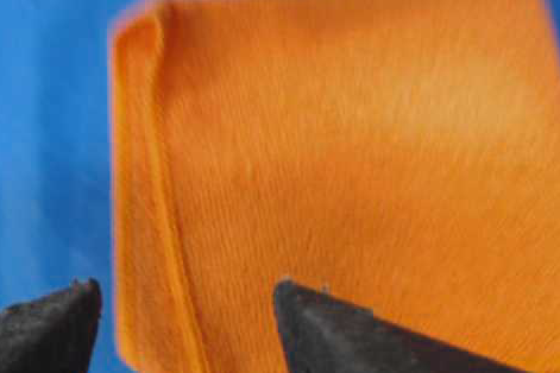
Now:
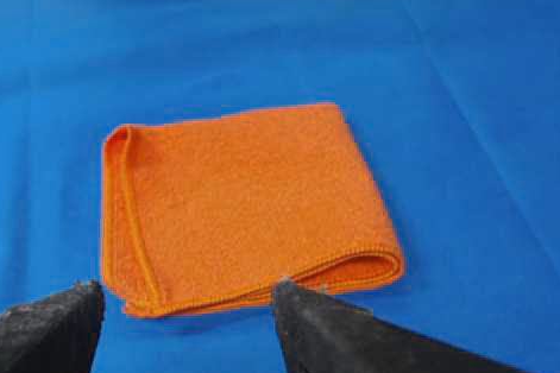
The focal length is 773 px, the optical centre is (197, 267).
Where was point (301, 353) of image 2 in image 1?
on the gripper
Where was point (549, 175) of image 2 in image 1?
out of view
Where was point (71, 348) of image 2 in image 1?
on the gripper
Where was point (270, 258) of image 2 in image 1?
hidden
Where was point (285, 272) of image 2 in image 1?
hidden
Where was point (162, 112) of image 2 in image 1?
out of view
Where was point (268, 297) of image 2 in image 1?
out of view
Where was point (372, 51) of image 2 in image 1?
out of view
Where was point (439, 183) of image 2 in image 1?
out of view
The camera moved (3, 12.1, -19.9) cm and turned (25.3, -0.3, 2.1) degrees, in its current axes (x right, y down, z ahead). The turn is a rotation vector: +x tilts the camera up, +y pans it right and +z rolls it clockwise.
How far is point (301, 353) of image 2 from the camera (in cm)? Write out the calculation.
In image 1: it moves with the camera, so can't triangulate
Depth by eye ≈ 13.3 cm
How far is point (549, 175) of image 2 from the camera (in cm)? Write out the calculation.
In image 1: out of view, so can't triangulate
Depth by eye ≈ 45.9 cm
